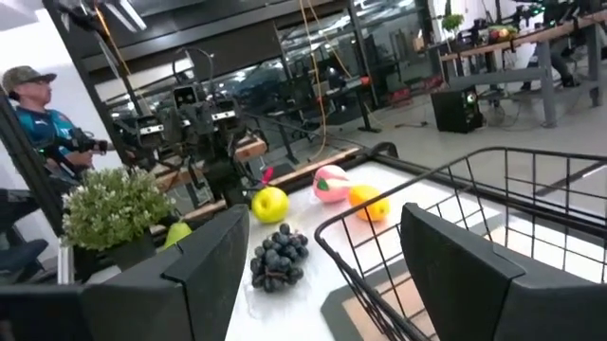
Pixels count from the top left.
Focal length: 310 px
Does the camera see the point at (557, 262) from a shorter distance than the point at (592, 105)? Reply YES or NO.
YES

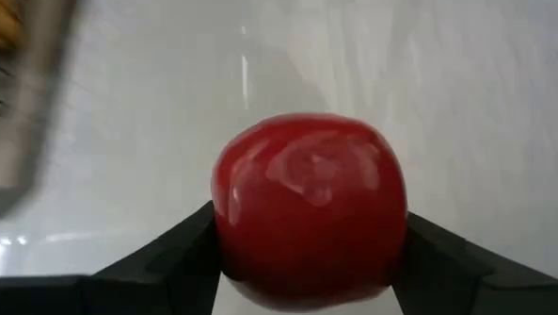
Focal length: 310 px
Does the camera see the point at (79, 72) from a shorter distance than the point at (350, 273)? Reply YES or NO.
NO

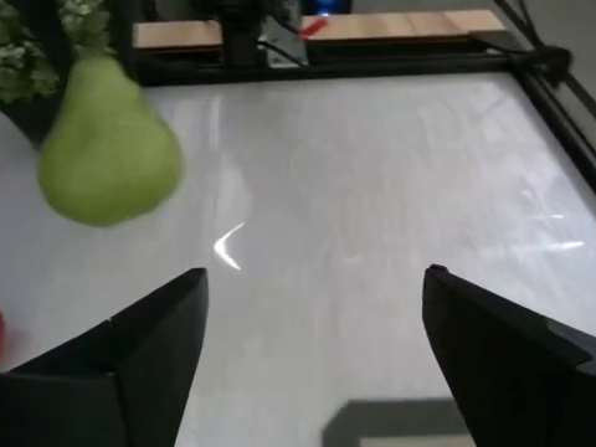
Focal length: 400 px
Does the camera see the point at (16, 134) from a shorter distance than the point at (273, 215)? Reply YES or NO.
NO

